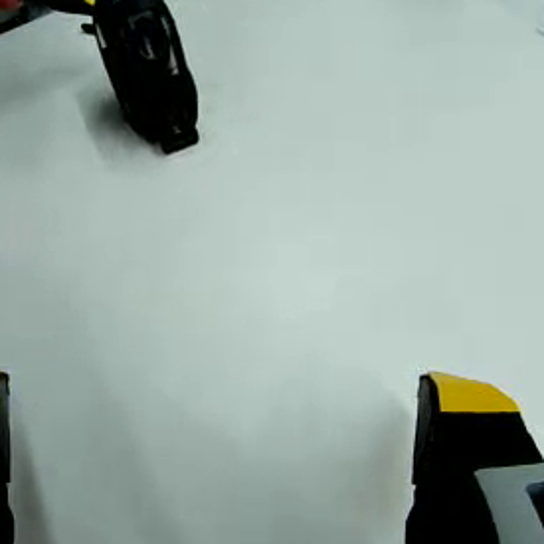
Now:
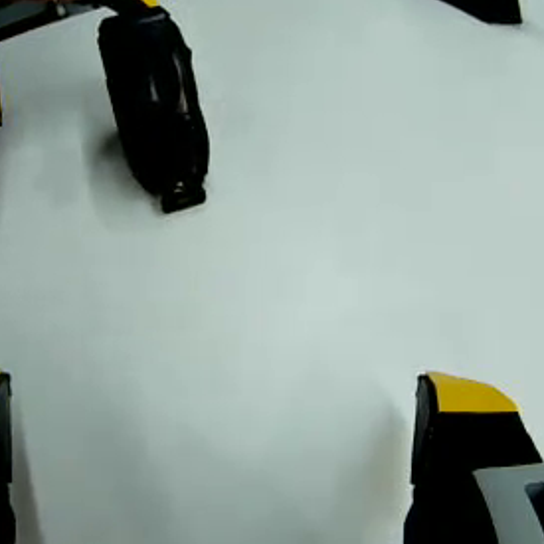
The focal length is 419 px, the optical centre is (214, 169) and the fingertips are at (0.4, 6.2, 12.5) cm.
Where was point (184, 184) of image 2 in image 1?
[180, 128]
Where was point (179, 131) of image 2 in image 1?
[169, 86]
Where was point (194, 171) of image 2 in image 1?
[186, 117]
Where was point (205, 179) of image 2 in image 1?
[195, 126]
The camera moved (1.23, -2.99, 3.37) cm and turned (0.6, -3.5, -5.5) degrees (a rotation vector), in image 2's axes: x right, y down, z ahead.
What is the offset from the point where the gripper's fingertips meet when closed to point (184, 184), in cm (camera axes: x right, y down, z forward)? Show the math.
Same point in image 1: (180, 128)
Lens distortion: small
Without the rotation = (180, 128) rotated by (-0.6, 3.5, 5.5) degrees = (210, 131)
Disparity in y = 131 - 184 = -53 px
Pixels from centre = 131 - 169 = -38 px
Depth = (focal length × move down - pixels from centre × move ahead) / disparity = (419 × (-2.99) - (-38) × 3.37) / (-53) = (-1252.81 - (-128.06)) / (-53) = -1124.75 / (-53) = 21.2 cm
Right of the camera = (x - centre x) × depth / focal length = (184 - 214) × 21.2 / 419 = -1.5 cm
Down from the camera = (y - centre y) × depth / focal length = (184 - 169) × 21.2 / 419 = 0.8 cm
From the fingertips = (right, down, depth) - fingertips = (-1.5, 0.8, 21.2) - (0.4, 6.2, 12.5) = (-1.9, -5.4, 8.7) cm
Between the fingers? no
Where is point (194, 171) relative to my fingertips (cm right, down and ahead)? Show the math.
Same point in image 1: (186, 117)
Lens distortion: small
Without the rotation = (186, 117) rotated by (-0.6, 3.5, 5.5) degrees = (216, 120)
Disparity in y = 120 - 171 = -51 px
Pixels from centre = 120 - 169 = -49 px
Depth = (focal length × move down - pixels from centre × move ahead) / disparity = (419 × (-2.99) - (-49) × 3.37) / (-51) = (-1252.81 - (-165.13)) / (-51) = -1087.68 / (-51) = 21.3 cm
Right of the camera = (x - centre x) × depth / focal length = (194 - 214) × 21.3 / 419 = -1.0 cm
Down from the camera = (y - centre y) × depth / focal length = (171 - 169) × 21.3 / 419 = 0.1 cm
From the fingertips = (right, down, depth) - fingertips = (-1.0, 0.1, 21.3) - (0.4, 6.2, 12.5) = (-1.4, -6.1, 8.8) cm
Between the fingers? no
